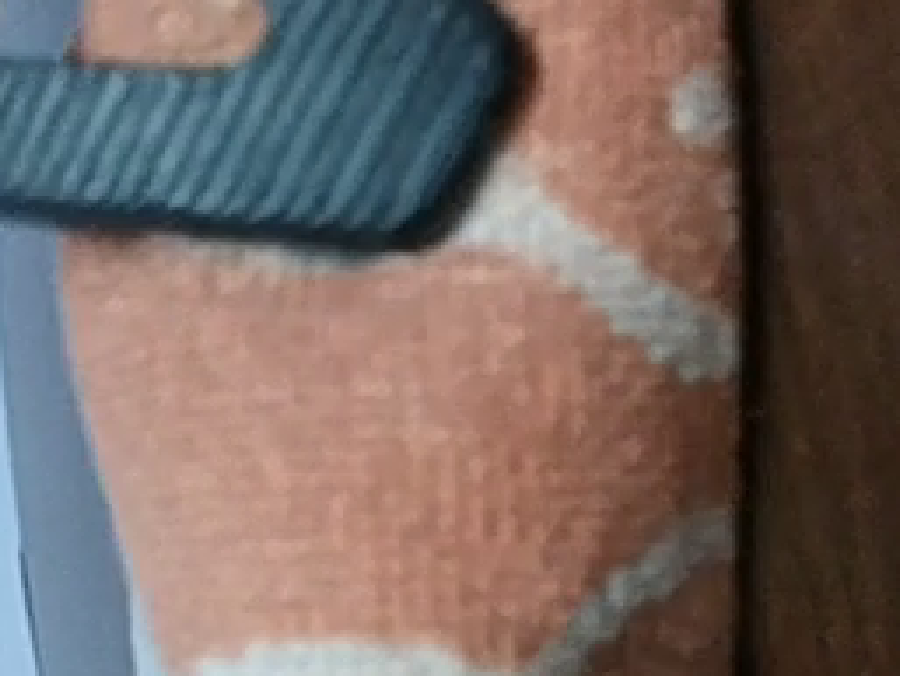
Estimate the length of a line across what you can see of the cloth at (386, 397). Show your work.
Actual size ≈ 4.3 cm
Endpoints: (88, 404), (735, 390)
Size in the image = √((735 − 88)² + (404 − 390)²) = 647 px
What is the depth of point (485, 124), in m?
0.066
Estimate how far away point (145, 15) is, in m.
0.069
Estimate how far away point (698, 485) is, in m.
0.075
